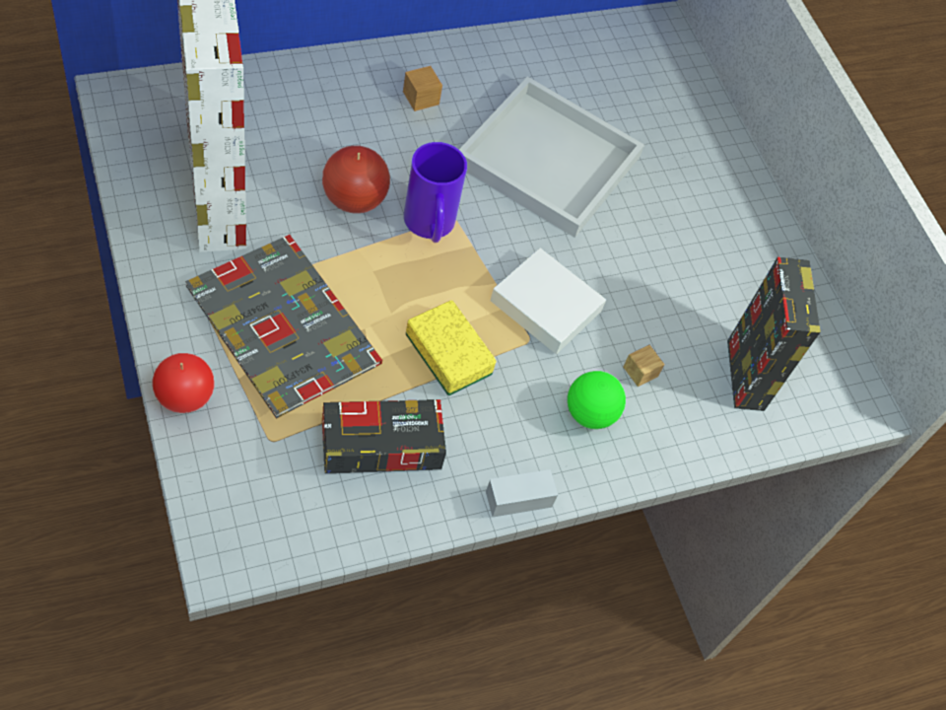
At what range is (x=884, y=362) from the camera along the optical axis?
1.511m

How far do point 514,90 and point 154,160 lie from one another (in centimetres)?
48.0

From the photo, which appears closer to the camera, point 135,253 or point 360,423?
point 360,423

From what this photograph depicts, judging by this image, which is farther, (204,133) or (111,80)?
(111,80)

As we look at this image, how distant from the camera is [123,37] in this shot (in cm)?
155.8

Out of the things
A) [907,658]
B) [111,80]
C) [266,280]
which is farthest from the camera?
[907,658]

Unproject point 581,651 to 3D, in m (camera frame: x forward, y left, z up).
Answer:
(2.166, -0.191, -0.520)

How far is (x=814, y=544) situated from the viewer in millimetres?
1753

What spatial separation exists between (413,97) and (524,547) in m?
0.950

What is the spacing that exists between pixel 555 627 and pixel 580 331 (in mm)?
858

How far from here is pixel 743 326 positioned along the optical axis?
1.459m

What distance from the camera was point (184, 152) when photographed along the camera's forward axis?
5.077 ft

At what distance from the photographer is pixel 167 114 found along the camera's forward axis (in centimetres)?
157.5

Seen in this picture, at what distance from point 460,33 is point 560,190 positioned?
0.300 meters

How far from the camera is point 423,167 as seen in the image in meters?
1.502

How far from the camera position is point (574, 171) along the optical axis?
5.316 feet

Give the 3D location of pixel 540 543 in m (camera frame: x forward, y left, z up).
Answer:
(2.262, -0.124, -0.346)
